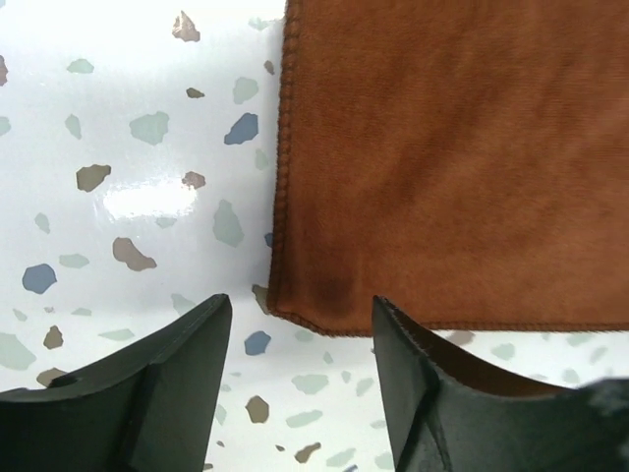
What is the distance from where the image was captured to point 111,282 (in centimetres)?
16.8

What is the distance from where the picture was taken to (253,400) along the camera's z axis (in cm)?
20.7

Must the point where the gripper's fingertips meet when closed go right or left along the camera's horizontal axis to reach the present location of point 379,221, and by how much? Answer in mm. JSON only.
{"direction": "right", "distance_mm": 34}

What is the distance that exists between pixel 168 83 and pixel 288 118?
45 millimetres

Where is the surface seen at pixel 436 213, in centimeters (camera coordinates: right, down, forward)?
(5.1, -1.1, 17.0)

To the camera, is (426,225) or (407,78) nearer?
(407,78)

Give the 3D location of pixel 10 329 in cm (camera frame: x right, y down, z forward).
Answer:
(-14.0, 4.1, 17.1)

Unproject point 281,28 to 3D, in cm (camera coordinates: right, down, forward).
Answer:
(-1.4, -7.6, 13.7)

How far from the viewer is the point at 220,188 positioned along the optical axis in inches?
6.22

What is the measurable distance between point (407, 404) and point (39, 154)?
0.155m

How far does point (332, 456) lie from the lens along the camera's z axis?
23.3 centimetres

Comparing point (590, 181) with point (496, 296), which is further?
point (496, 296)

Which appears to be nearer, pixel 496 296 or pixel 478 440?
pixel 478 440

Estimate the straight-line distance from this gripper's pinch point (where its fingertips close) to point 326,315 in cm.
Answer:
3.8

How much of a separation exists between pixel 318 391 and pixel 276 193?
117 millimetres

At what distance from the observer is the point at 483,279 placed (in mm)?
189

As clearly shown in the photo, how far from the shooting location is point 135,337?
18.1 centimetres

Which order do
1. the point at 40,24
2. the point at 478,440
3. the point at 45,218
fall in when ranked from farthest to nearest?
the point at 45,218
the point at 40,24
the point at 478,440

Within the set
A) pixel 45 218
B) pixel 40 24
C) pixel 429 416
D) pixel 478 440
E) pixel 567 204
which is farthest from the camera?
pixel 567 204

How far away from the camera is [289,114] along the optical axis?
0.478 feet

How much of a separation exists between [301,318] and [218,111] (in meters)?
0.098

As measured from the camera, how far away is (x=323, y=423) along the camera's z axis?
0.724 ft

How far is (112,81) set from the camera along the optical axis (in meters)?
0.137

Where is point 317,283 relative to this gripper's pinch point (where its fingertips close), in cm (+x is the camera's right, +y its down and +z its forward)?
(0.7, -0.4, 2.8)

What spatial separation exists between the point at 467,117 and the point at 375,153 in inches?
1.54

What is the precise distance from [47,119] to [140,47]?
4.4cm

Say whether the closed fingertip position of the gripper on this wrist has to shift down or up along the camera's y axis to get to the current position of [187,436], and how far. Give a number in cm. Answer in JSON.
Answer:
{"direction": "down", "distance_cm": 2.7}
